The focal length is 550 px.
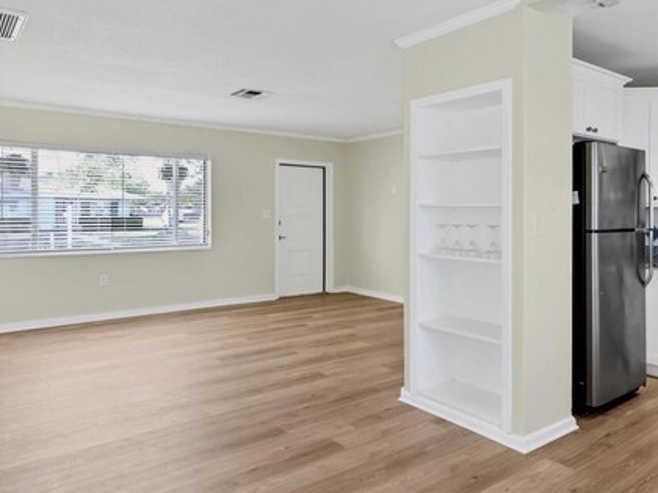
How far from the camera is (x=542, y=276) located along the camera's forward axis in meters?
3.00

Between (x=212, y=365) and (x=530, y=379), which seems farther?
(x=212, y=365)

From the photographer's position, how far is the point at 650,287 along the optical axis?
13.4 ft

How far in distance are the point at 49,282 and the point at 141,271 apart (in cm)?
99

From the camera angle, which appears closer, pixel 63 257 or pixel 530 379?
pixel 530 379

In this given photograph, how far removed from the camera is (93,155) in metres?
6.48

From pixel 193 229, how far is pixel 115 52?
3476 mm

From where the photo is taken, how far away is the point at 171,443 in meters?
3.23

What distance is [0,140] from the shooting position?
5.97 m

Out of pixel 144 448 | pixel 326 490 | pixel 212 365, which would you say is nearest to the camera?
pixel 326 490

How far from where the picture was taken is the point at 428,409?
355cm

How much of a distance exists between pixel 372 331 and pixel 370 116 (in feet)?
8.28

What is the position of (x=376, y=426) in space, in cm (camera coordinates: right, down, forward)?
(30, 108, 334)

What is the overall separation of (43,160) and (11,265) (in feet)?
3.82

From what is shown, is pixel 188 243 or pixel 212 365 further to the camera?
pixel 188 243

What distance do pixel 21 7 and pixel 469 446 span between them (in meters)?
3.53

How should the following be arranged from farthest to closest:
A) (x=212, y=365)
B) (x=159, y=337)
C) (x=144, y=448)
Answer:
(x=159, y=337) > (x=212, y=365) > (x=144, y=448)

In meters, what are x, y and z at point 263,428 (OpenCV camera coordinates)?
(-0.38, 1.09, 3.40)

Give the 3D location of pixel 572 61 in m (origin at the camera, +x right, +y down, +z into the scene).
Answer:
(1.52, -1.16, 3.25)

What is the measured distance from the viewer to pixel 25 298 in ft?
20.4

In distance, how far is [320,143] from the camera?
27.5 ft

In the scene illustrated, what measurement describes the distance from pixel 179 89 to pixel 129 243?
2.34 m

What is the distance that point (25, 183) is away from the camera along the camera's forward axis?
6127 millimetres
